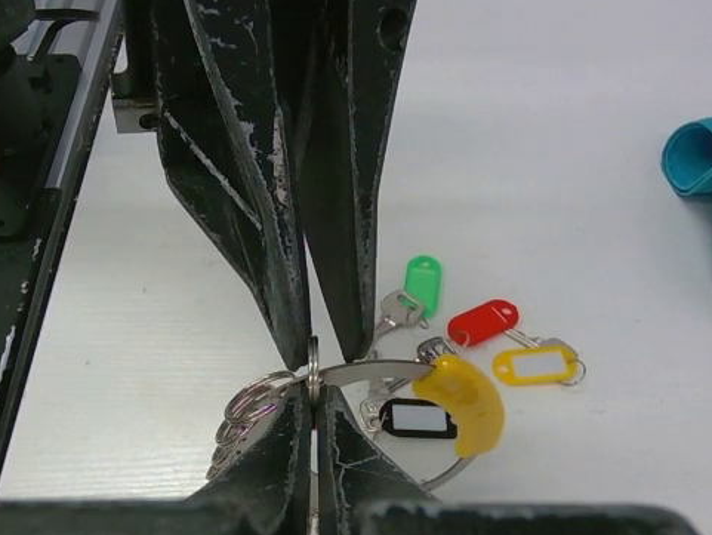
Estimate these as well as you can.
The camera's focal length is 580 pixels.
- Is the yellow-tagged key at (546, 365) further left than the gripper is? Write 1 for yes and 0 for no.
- 0
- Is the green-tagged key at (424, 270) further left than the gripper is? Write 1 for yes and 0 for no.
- 0
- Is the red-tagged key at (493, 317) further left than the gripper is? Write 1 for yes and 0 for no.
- 0
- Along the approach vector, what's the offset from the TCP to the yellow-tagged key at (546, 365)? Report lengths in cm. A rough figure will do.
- Roughly 11 centimeters.
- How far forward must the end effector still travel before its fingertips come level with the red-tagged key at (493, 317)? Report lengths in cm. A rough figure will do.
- Roughly 14 centimeters.
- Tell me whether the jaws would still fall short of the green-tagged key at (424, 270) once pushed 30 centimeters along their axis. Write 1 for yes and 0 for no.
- 0
